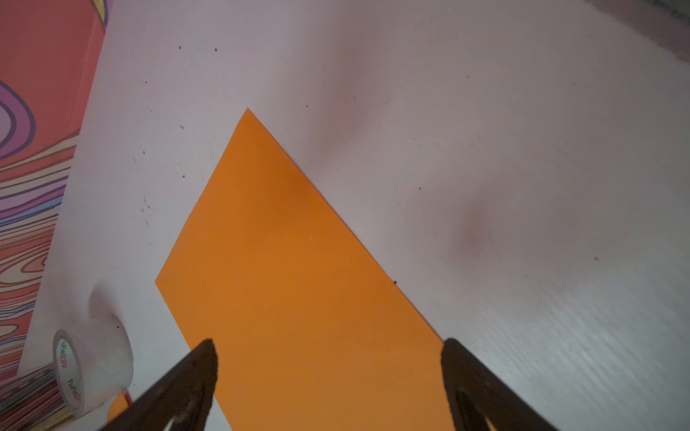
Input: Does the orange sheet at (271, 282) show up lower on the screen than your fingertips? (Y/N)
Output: N
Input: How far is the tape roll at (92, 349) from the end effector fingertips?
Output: 13.5 in
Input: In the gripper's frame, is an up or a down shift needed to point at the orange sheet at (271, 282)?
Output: down
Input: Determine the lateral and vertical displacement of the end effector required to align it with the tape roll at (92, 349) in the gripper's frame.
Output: 11.0 in to the left / 6.5 in down
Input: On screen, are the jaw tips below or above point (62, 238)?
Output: below
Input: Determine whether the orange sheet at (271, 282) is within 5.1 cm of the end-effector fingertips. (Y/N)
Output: N
